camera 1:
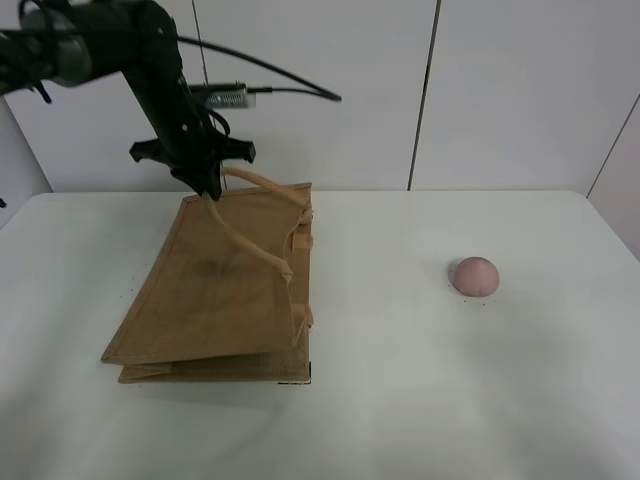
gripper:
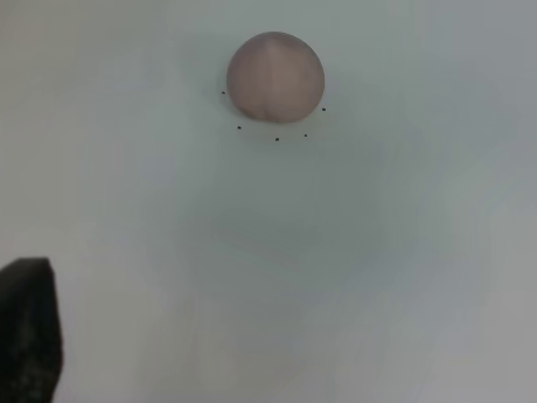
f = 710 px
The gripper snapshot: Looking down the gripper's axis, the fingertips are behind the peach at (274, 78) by thirty-four centimetres.
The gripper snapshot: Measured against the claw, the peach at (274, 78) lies left.
